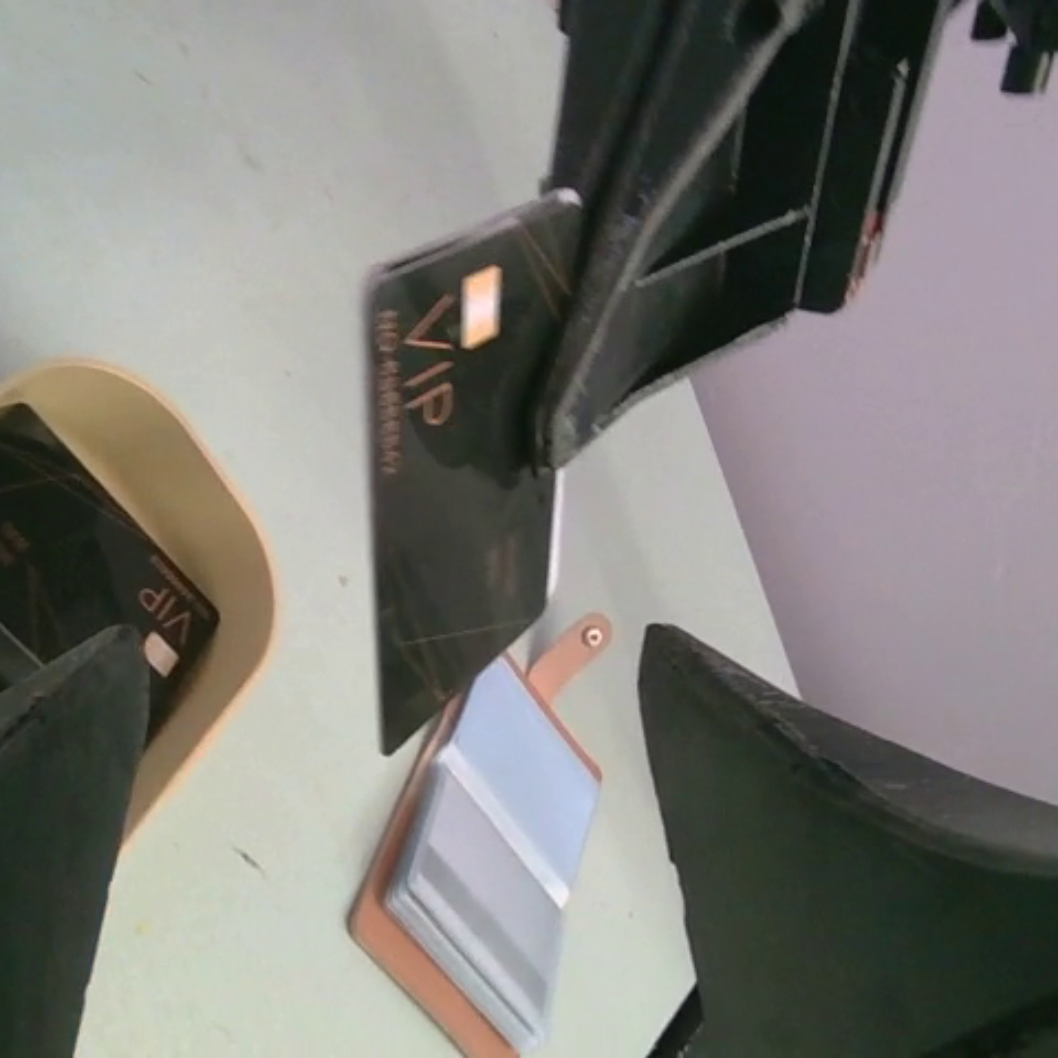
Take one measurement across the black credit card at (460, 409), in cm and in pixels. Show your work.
Physical span: about 8.5 cm
Edges: (432, 715), (478, 225)
Apparent span = sqrt((478 - 432)^2 + (715 - 225)^2) = 492 px
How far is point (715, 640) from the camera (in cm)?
66.7
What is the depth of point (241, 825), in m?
0.298
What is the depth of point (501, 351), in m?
0.152
